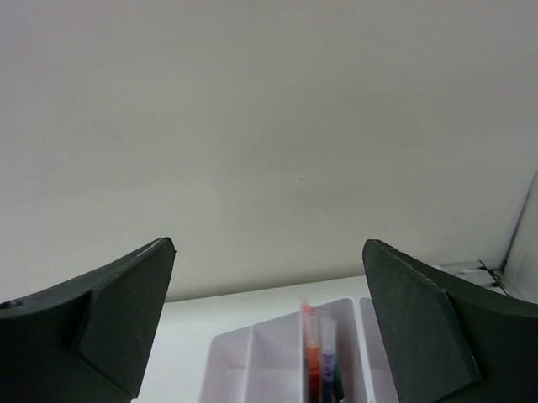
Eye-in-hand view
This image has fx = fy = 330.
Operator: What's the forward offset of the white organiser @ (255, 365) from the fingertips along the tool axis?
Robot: 10 mm
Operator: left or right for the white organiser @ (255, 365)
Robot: left
